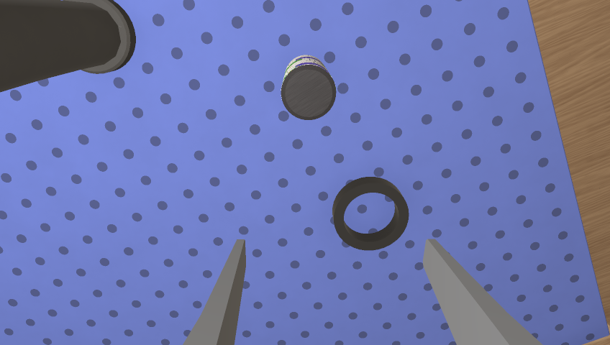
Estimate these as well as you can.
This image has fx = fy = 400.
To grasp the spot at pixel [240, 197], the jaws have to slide left.
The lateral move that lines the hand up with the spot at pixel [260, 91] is 55 mm left.
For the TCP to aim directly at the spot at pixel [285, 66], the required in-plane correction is 21 mm left and 8 mm up.
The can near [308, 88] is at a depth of 377 mm.
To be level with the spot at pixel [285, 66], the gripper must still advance 406 mm.
